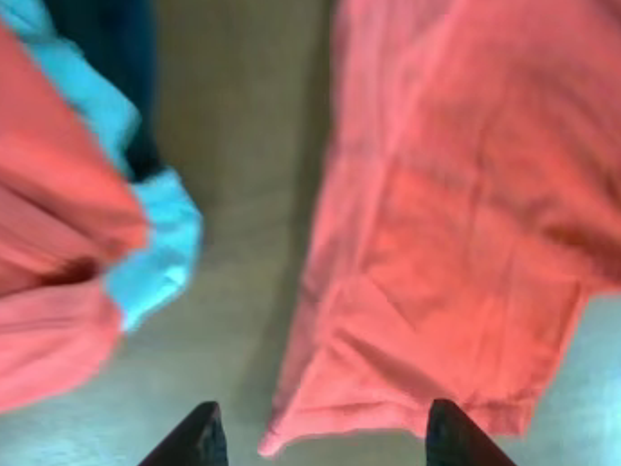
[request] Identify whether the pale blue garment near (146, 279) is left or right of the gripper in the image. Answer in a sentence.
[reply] For alignment with the pale blue garment, the direction of travel is left.
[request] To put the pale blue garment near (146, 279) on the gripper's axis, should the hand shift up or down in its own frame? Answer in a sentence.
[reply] To aim directly at the pale blue garment near (146, 279), the end effector must shift, in its own frame, down.
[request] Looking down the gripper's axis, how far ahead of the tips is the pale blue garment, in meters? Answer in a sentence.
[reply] Measured along the approach axis, the fingertips are short of the pale blue garment by 0.194 meters.
